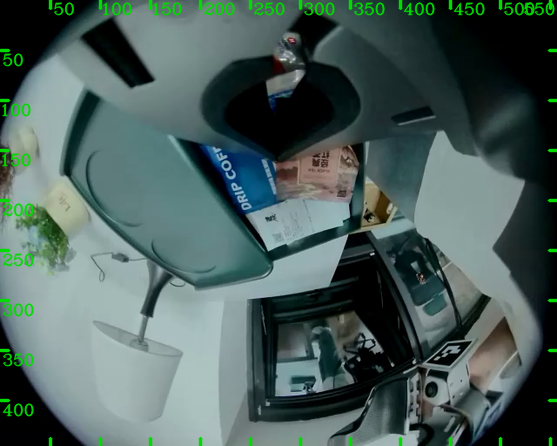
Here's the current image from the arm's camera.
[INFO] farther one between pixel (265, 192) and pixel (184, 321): Pixel (184, 321)
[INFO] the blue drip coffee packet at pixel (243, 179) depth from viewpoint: 111 mm
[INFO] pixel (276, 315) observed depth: 1109 mm
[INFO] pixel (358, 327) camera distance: 1259 mm
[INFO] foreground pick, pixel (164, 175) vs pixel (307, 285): Pixel (164, 175)
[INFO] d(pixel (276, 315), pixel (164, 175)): 1375 mm
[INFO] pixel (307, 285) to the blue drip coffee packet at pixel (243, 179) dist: 407 mm
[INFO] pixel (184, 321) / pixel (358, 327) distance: 1892 mm
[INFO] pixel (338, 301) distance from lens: 1081 mm
